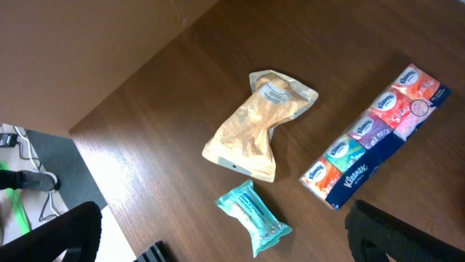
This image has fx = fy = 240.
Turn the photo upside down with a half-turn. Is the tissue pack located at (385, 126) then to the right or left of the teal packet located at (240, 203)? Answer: left
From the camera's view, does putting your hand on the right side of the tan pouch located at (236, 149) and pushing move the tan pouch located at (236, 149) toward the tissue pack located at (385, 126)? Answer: no
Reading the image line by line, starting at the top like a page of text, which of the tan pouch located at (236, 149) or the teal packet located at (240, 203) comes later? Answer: the teal packet
